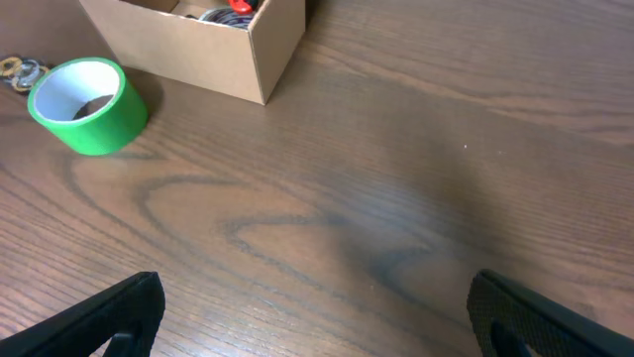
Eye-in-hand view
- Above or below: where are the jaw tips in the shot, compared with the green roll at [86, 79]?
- below
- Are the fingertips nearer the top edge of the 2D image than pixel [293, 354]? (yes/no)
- yes
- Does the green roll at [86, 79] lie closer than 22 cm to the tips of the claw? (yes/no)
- no
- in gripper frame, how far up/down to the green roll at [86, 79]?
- up: 2.5 cm
